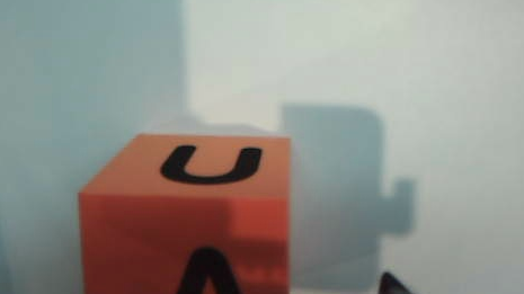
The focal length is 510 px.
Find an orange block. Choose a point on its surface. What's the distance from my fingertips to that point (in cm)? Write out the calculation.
Where the fingertips would meet: pixel (173, 290), depth ≈ 9.5 cm
Orange block: pixel (186, 247), depth ≈ 12.4 cm
Forward = object depth − fingertip depth = 12.4 − 9.5 = 2.9 cm
Right of the fingertips ≈ 0.0 cm
Down from the fingertips ≈ 0.1 cm
Straight-line distance = √(forward² + right² + down²) = √(2.9² + 0.0² + 0.1²) = 2.9 cm
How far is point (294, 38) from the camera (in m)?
0.160
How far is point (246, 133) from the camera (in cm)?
16.9
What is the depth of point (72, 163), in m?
0.180
